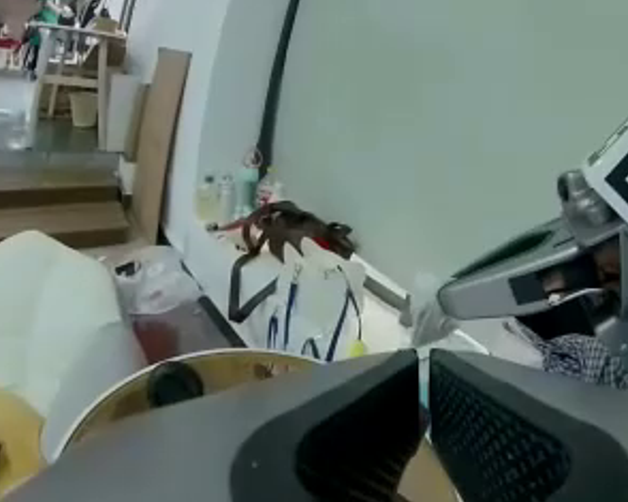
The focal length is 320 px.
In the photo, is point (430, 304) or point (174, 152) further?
point (174, 152)

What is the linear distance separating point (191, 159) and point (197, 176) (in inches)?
3.90

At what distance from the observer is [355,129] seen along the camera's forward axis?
910mm

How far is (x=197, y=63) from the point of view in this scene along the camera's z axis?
1201 millimetres

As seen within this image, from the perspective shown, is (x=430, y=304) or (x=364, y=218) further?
(x=364, y=218)

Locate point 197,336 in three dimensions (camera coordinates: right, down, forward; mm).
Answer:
(-454, 332, 1305)

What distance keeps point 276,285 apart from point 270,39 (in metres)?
0.91

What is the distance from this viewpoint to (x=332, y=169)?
102.1cm

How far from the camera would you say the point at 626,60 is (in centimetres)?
32.8

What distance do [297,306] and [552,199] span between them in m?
0.67

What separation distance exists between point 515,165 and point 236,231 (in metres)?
0.92

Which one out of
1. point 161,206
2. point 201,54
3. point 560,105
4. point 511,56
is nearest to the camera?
point 560,105

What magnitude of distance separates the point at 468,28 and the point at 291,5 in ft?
2.65

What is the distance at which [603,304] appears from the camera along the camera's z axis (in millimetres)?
171

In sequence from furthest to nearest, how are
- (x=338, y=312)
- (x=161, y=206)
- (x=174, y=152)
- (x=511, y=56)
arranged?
(x=161, y=206)
(x=174, y=152)
(x=338, y=312)
(x=511, y=56)

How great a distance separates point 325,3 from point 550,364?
4.019 ft

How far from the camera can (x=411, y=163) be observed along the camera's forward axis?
776mm

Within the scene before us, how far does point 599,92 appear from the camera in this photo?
387mm

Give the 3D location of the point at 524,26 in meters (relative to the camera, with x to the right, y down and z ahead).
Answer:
(0.411, -0.464, 0.463)

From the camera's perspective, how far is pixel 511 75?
1.693 ft

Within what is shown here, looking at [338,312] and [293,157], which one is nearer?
[338,312]

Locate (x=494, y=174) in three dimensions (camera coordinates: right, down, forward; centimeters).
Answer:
(38.1, -15.9, 60.1)

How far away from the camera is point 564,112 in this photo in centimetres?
44.9
